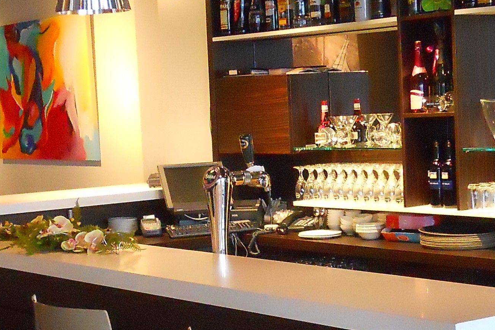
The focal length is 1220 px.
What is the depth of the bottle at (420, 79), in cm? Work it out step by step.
Endpoints: (419, 39), (418, 110)
Actual size: about 32.3 cm
Size in pixels = sqrt((419 - 418)^2 + (110 - 39)^2) = 71 px
Depth = focal length * actual size / size in pixels = 1220 * 32.3 / 71 = 555.0 cm
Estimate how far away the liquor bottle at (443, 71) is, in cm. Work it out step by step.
Endpoints: (436, 23), (444, 110)
Actual size: about 38.9 cm
Size in pixels = sqrt((444 - 436)^2 + (110 - 23)^2) = 87 px
Depth = focal length * actual size / size in pixels = 1220 * 38.9 / 87 = 545.5 cm
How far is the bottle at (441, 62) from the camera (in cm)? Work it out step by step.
Endpoints: (436, 23), (444, 110)
Actual size: about 38.5 cm
Size in pixels = sqrt((444 - 436)^2 + (110 - 23)^2) = 87 px
Depth = focal length * actual size / size in pixels = 1220 * 38.5 / 87 = 539.9 cm
